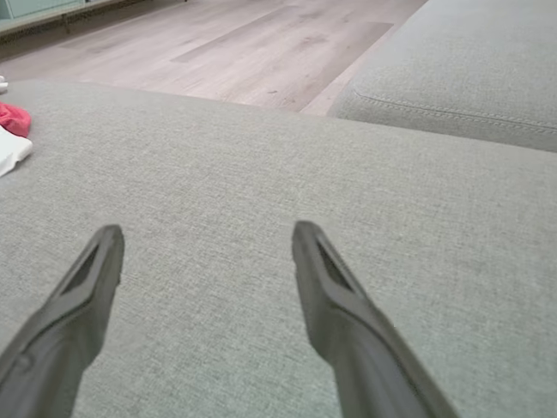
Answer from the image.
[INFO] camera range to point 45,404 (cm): 6.5
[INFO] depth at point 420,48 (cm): 64.4
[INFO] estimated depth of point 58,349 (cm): 7.2
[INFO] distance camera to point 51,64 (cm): 177.3
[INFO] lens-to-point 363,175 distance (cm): 29.6
